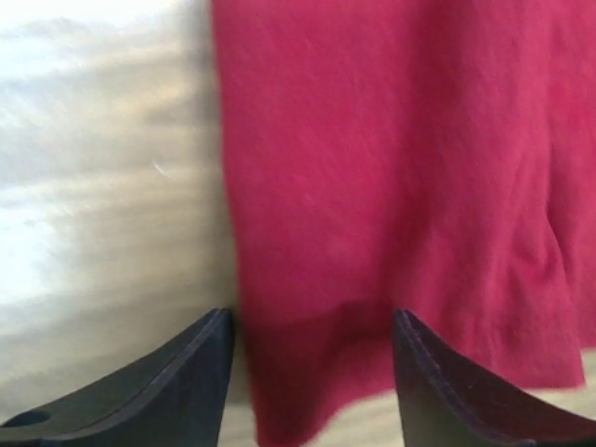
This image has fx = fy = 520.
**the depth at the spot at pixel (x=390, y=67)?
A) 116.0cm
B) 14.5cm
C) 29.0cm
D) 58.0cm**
B

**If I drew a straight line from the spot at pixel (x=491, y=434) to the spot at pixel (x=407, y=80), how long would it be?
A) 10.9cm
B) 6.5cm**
A

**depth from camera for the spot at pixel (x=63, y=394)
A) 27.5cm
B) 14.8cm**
B

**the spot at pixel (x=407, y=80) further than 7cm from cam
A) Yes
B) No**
A

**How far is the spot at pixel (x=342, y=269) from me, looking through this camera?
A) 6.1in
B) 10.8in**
A

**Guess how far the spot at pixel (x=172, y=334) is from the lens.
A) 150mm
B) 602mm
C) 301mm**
A

